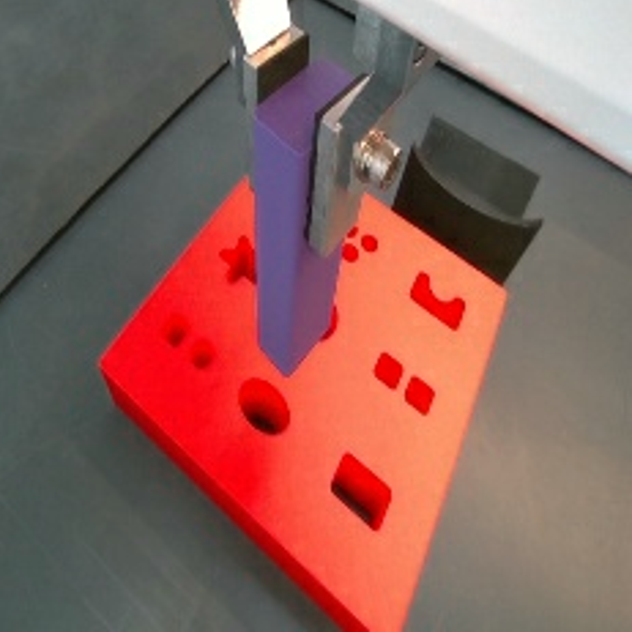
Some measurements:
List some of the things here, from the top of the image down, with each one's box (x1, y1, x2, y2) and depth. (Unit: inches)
black curved block: [394, 120, 542, 282]; 17.9 in
red board with holes: [101, 183, 506, 632]; 11.8 in

